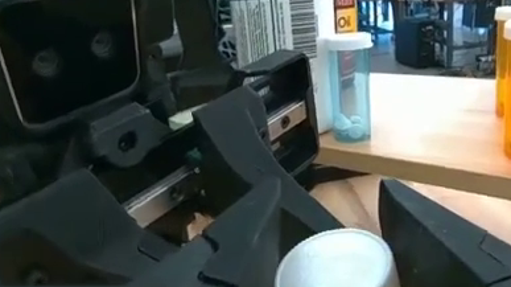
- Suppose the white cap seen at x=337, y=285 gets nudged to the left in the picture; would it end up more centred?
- Yes.
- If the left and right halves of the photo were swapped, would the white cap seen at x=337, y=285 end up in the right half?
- No.
